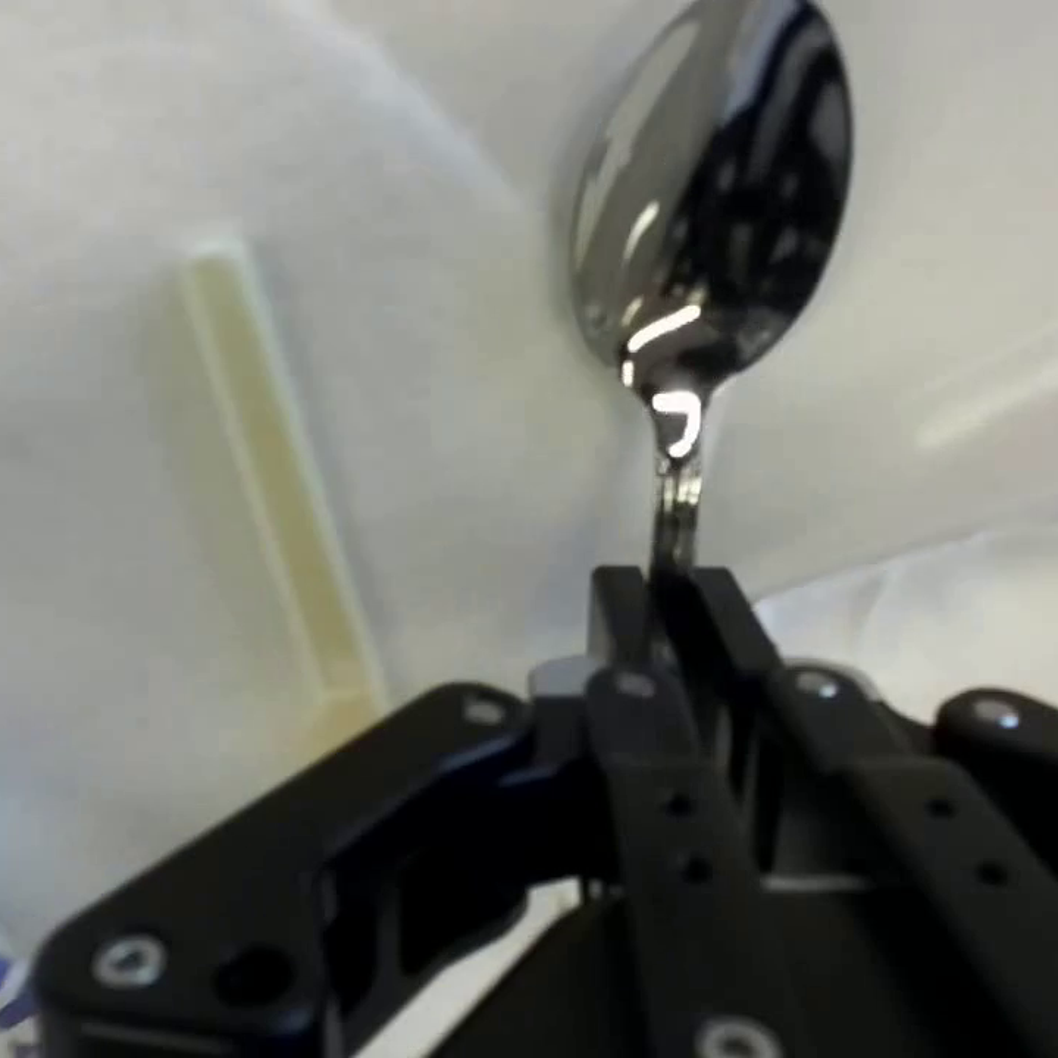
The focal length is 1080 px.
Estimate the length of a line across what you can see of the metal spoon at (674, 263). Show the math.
Physical size ≈ 3.4 cm
Endpoints: (572, 218), (795, 317)
Size in pixels = sqrt((795 - 572)^2 + (317 - 218)^2) = 244 px
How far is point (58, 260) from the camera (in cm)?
13.5
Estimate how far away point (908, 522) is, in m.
0.189
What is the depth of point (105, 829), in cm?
20.4
